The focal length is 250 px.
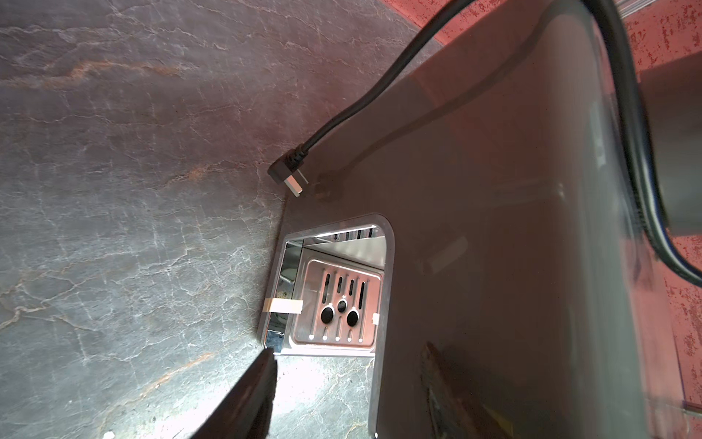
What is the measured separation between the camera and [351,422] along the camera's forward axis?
31.8 centimetres

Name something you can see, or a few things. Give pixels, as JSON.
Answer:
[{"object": "plug", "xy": [289, 175]}]

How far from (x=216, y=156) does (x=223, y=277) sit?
0.12 metres

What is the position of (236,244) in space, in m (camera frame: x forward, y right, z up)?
(0.266, -0.121, -0.026)

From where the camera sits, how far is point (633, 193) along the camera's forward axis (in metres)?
0.09

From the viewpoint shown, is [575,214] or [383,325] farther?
[383,325]

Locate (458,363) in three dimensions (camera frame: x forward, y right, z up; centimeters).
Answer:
(9.8, 4.4, -5.4)

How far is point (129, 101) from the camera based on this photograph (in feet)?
0.75

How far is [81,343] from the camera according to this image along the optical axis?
192 mm

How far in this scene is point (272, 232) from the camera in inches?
11.42

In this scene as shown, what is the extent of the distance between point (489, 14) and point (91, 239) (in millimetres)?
308

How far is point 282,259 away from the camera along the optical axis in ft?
0.86

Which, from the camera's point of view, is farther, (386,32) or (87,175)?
(386,32)

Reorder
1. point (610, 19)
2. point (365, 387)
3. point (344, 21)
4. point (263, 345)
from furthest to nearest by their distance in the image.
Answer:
point (344, 21)
point (365, 387)
point (263, 345)
point (610, 19)

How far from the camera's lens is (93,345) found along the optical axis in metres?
0.20

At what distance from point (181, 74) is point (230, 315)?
0.24 meters

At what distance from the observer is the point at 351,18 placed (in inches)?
16.29

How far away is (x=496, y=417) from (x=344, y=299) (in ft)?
0.71
